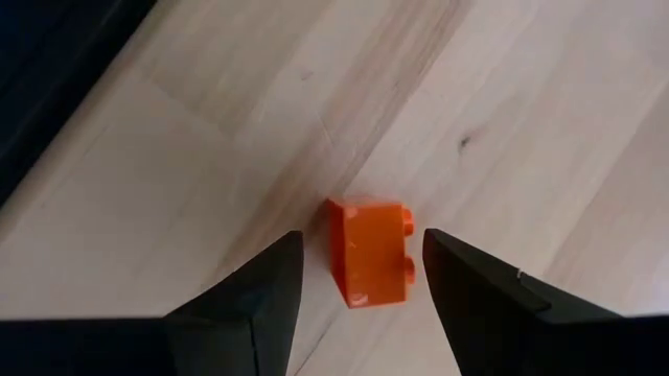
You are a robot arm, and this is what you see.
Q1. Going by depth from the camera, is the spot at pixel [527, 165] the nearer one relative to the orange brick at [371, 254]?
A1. No

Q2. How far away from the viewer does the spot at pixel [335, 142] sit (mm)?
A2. I'd estimate 131 millimeters.

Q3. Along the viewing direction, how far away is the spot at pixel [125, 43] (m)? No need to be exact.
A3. 0.12 meters from the camera.

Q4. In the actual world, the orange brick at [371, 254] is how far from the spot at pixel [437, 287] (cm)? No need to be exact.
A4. About 2 centimeters, straight-line.

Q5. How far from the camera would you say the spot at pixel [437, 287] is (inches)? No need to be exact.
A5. About 4 inches from the camera.

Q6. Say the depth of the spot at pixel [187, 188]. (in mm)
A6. It's roughly 125 millimeters from the lens.

